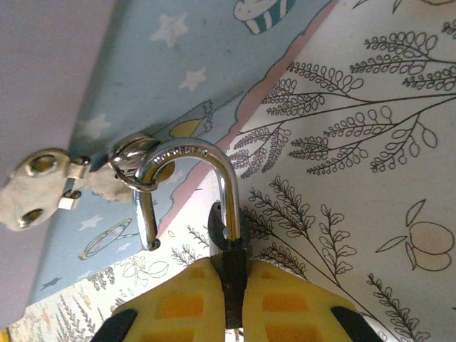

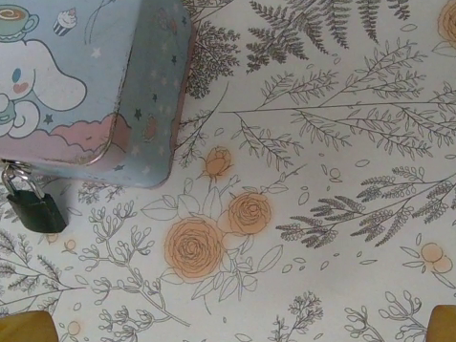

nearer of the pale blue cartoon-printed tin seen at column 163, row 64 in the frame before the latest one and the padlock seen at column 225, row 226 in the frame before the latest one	the pale blue cartoon-printed tin
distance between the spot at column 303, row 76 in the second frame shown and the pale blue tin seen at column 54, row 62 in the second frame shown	15 cm
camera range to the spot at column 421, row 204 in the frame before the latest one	7 cm
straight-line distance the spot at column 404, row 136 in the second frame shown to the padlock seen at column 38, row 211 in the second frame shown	23 cm
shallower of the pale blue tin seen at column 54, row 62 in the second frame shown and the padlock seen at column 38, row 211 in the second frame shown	the pale blue tin
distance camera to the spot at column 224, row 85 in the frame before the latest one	8 cm
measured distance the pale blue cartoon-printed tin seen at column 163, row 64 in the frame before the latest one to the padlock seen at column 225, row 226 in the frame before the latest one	5 cm
